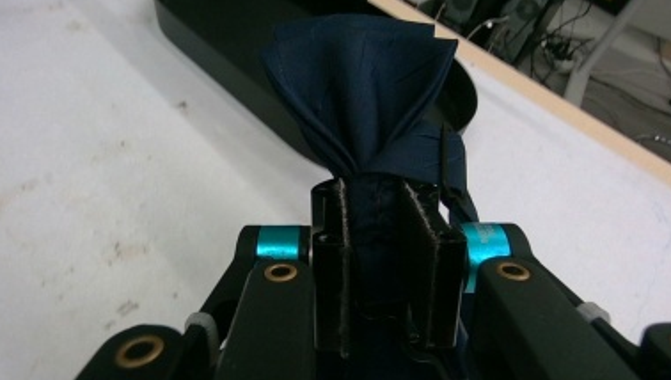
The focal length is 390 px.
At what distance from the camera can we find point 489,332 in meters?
0.065

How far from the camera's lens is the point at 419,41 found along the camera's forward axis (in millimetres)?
88

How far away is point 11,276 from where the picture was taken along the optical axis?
177 millimetres

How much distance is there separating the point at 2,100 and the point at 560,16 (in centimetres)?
244.9

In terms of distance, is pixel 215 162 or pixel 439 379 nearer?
pixel 439 379

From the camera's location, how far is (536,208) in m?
0.262

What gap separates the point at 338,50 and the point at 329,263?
4.7cm

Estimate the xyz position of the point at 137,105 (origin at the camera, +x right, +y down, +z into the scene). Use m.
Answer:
(-0.134, -0.057, 0.260)

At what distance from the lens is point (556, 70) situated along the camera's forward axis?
1.753 meters

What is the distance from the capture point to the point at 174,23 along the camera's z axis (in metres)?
0.288

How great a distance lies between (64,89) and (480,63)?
366 mm

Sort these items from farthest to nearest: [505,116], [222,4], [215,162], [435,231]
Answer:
[222,4] → [505,116] → [215,162] → [435,231]

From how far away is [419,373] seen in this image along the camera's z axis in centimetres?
8.0

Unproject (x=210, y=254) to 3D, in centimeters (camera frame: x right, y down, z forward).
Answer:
(-6.6, 3.4, 20.1)

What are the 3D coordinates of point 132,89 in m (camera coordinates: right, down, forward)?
(-0.143, -0.070, 0.269)

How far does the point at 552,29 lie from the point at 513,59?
0.534 meters

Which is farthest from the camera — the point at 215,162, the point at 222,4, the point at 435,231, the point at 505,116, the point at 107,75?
the point at 222,4

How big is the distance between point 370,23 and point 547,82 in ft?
6.145

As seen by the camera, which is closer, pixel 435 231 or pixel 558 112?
pixel 435 231

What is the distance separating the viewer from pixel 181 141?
24.8 centimetres

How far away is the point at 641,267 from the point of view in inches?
9.68

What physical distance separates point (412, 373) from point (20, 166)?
0.242 m
